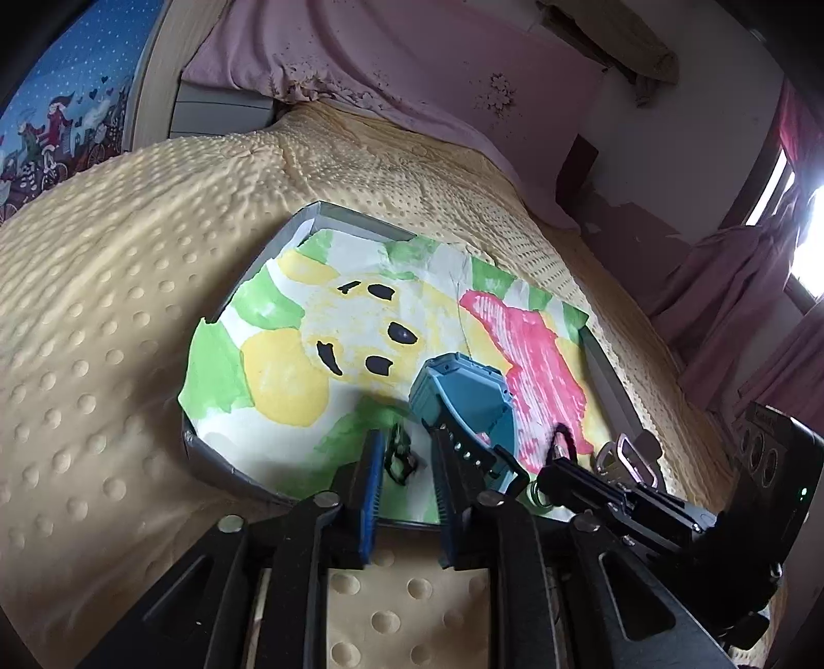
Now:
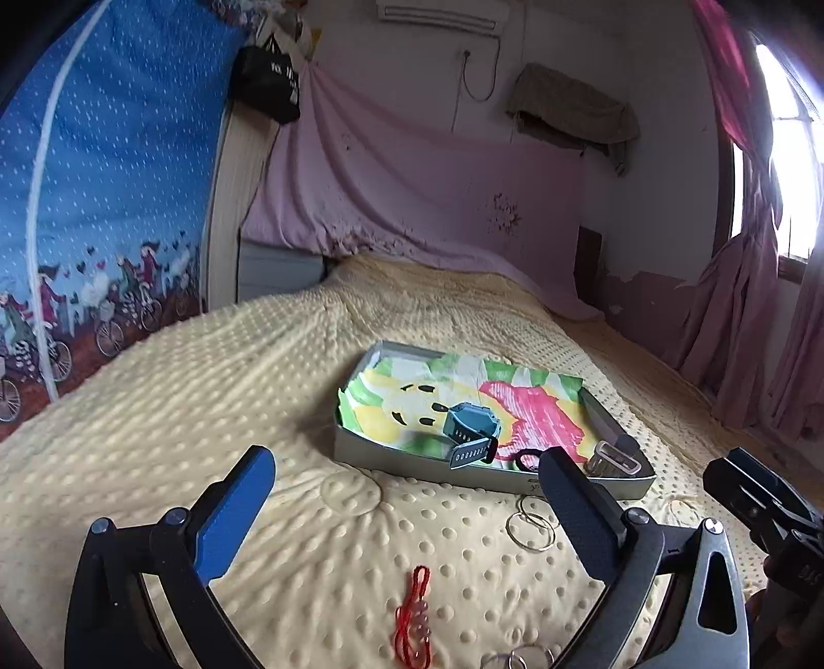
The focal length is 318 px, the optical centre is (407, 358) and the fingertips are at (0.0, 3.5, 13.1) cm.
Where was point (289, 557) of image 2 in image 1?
out of view
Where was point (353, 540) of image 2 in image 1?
out of view
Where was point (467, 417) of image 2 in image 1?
[462, 390]
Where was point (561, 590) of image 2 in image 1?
out of view
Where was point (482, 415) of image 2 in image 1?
[490, 387]
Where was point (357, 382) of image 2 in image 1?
[259, 281]
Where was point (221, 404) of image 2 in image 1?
[27, 351]
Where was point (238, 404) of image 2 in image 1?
[50, 346]
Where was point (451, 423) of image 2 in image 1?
[432, 401]
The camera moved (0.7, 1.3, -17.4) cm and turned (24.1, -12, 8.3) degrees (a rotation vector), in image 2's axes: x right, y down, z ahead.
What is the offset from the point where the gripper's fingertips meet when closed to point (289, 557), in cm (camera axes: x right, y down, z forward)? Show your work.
Match in image 1: out of view, so can't triangulate
Estimated depth ≈ 15.8 cm
Right of the camera ≈ -7.2 cm
Down from the camera ≈ 12.3 cm
From the fingertips = (right, down, depth) - fingertips = (-7.2, 12.3, 15.8) - (0.0, 3.5, 13.1) = (-7.2, 8.8, 2.7) cm
If I closed now, would that point be between the fingertips? no
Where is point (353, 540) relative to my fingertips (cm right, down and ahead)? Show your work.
Match in image 1: out of view, so can't triangulate
Estimated depth ≈ 18.3 cm
Right of the camera ≈ -3.6 cm
Down from the camera ≈ 12.0 cm
From the fingertips = (right, down, depth) - fingertips = (-3.6, 12.0, 18.3) - (0.0, 3.5, 13.1) = (-3.6, 8.5, 5.2) cm
If I closed now, would that point be between the fingertips? no
